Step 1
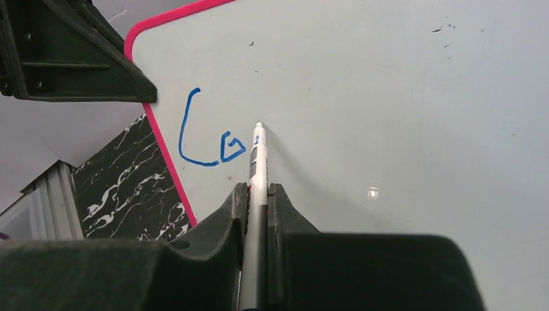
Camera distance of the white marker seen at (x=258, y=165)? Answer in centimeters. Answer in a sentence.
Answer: The depth of the white marker seen at (x=258, y=165) is 15.6 centimetres.
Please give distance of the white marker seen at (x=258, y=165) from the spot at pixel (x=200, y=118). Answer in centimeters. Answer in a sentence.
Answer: The actual distance between the white marker seen at (x=258, y=165) and the spot at pixel (x=200, y=118) is close to 8.0 centimetres.
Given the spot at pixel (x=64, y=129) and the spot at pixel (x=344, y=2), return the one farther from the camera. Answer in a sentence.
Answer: Of the two, the spot at pixel (x=64, y=129) and the spot at pixel (x=344, y=2), the farther is the spot at pixel (x=64, y=129).
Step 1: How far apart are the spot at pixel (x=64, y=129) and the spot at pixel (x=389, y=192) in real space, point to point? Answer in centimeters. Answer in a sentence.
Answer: The 3D distance between the spot at pixel (x=64, y=129) and the spot at pixel (x=389, y=192) comes to 59.5 centimetres.
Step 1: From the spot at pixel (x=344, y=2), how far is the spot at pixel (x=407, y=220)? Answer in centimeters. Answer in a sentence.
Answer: The spot at pixel (x=407, y=220) lies at a distance from the spot at pixel (x=344, y=2) of about 14.1 centimetres.
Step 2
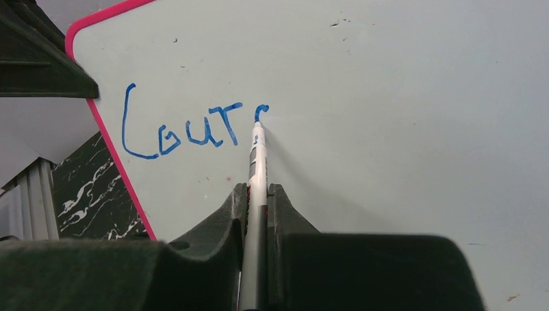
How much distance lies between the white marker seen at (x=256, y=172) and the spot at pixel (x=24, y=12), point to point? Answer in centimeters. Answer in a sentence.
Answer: distance from the white marker seen at (x=256, y=172) to the spot at pixel (x=24, y=12) is roughly 21.6 centimetres
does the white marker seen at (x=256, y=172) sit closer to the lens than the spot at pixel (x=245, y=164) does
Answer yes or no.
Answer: Yes.
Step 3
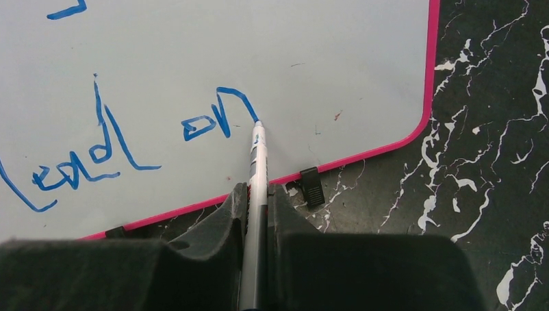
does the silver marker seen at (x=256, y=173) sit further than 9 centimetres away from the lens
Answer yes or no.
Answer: Yes.
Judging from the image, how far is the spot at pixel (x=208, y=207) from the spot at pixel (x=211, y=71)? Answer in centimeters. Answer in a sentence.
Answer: Measured in 3D, the distance from the spot at pixel (x=208, y=207) to the spot at pixel (x=211, y=71) is 12.2 centimetres.
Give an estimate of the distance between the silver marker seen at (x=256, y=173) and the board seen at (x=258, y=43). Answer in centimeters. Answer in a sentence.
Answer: As the crow flies, the silver marker seen at (x=256, y=173) to the board seen at (x=258, y=43) is 7.3 centimetres.
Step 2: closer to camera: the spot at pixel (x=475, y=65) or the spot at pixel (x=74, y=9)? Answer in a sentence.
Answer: Comparing the spot at pixel (x=475, y=65) with the spot at pixel (x=74, y=9), the nearer to the camera is the spot at pixel (x=475, y=65).
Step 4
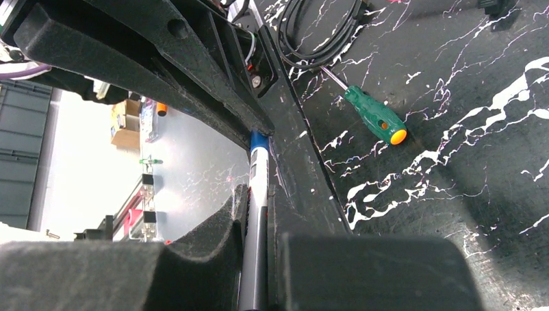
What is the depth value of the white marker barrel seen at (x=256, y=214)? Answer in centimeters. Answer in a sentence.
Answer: The z-distance from the camera to the white marker barrel seen at (x=256, y=214) is 11.3 centimetres.
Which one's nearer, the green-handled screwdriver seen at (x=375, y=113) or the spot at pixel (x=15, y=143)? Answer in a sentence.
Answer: Of the two, the green-handled screwdriver seen at (x=375, y=113) and the spot at pixel (x=15, y=143), the one nearest the camera is the green-handled screwdriver seen at (x=375, y=113).
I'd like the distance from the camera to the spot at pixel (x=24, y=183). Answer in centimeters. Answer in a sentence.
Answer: The distance between the lens and the spot at pixel (x=24, y=183) is 189.1 centimetres.
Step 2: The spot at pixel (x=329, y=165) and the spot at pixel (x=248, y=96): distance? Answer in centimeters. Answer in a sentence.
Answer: The Euclidean distance from the spot at pixel (x=329, y=165) to the spot at pixel (x=248, y=96) measures 6.9 centimetres.
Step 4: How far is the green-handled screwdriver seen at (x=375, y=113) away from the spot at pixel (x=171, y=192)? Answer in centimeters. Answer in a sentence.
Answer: As the crow flies, the green-handled screwdriver seen at (x=375, y=113) to the spot at pixel (x=171, y=192) is 53.3 centimetres.
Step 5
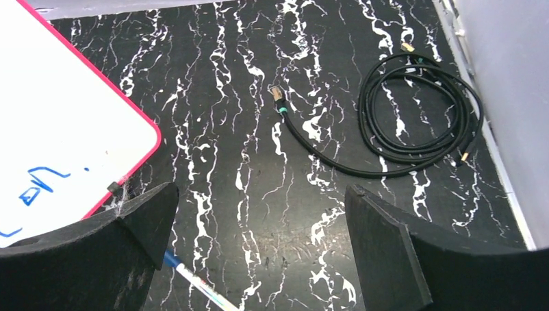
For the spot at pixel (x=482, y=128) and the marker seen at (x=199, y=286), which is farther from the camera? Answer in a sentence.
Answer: Given the spot at pixel (x=482, y=128) and the marker seen at (x=199, y=286), the farther one from the lens is the spot at pixel (x=482, y=128).
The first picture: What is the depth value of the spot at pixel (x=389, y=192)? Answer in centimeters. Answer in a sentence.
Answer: Measured from the camera, the spot at pixel (x=389, y=192) is 19.3 centimetres away.
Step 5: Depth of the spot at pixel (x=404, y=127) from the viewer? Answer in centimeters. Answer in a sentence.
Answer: In camera coordinates, the spot at pixel (x=404, y=127) has a depth of 42.3 centimetres.
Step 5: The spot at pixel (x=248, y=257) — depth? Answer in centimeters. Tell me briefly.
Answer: The spot at pixel (x=248, y=257) sits 37.0 centimetres from the camera.
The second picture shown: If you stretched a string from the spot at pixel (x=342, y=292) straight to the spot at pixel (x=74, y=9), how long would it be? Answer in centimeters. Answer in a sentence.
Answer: From the spot at pixel (x=342, y=292) to the spot at pixel (x=74, y=9) it is 62.0 centimetres.
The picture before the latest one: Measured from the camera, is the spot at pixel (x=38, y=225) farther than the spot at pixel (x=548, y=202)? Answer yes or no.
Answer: Yes.
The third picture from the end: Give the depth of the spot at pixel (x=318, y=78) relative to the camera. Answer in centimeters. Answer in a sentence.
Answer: Seen from the camera, the spot at pixel (x=318, y=78) lies at a depth of 18.1 centimetres.
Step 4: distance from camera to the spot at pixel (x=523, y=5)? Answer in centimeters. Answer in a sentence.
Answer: The spot at pixel (x=523, y=5) has a depth from the camera of 23.1 centimetres.
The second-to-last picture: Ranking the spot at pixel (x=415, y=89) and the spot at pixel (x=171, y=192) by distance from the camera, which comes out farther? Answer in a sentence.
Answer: Of the two, the spot at pixel (x=415, y=89) and the spot at pixel (x=171, y=192), the farther is the spot at pixel (x=171, y=192).
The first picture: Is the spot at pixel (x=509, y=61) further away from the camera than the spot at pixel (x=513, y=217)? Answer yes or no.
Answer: No.
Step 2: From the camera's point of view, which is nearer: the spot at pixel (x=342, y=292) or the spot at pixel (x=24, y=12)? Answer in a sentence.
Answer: In the comparison between the spot at pixel (x=342, y=292) and the spot at pixel (x=24, y=12), the closer to the camera is the spot at pixel (x=342, y=292).
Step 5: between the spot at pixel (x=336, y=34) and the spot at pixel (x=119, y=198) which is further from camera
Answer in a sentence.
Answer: Of the two, the spot at pixel (x=336, y=34) and the spot at pixel (x=119, y=198), the farther is the spot at pixel (x=336, y=34).
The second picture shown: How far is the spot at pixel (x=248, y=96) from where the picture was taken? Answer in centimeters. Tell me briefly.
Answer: The depth of the spot at pixel (x=248, y=96) is 19.0 centimetres.
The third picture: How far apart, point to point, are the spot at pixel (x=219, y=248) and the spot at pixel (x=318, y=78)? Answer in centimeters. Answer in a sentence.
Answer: Going straight from the spot at pixel (x=219, y=248) to the spot at pixel (x=318, y=78) covers 13.7 centimetres.
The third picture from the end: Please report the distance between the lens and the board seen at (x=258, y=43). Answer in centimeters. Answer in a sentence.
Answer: In camera coordinates, the board seen at (x=258, y=43) has a depth of 16.4 centimetres.
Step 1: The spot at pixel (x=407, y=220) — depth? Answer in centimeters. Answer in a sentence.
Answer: Looking through the camera, the spot at pixel (x=407, y=220) is about 19.8 centimetres away.
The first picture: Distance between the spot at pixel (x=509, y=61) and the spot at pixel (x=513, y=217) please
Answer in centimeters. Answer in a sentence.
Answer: The spot at pixel (x=513, y=217) lies at a distance from the spot at pixel (x=509, y=61) of about 9.3 centimetres.
